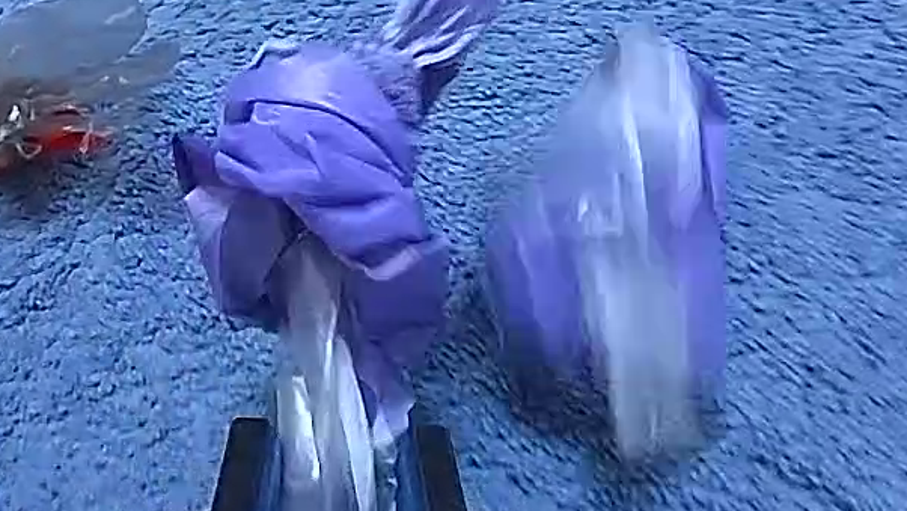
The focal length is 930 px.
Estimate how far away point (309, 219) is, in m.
0.11
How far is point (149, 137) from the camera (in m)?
0.21
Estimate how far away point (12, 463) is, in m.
0.16
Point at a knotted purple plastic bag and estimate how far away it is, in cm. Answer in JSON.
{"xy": [320, 249], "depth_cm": 11.6}
